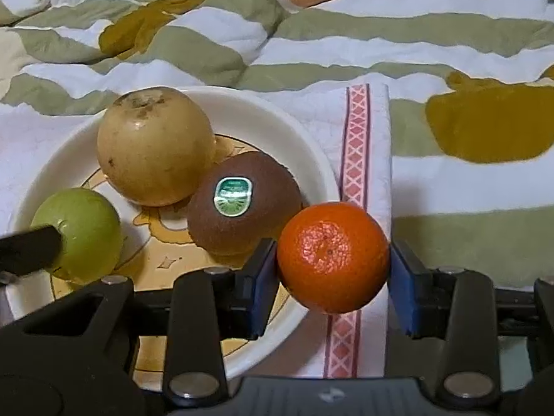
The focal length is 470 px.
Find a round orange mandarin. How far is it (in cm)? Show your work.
Pixel: (333, 258)
Edge pixels: (333, 202), (333, 314)
Span in the image = 314 - 202 = 112 px
Real span ≈ 3.3 cm
Distance = focal length * real span / span in the image = 470 * 3.3 / 112 = 13.8 cm
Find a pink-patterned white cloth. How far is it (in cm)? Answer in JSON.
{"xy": [361, 142], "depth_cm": 31.0}
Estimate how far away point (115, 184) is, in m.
0.248
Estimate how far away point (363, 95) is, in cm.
34.5
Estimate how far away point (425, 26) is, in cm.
68.9
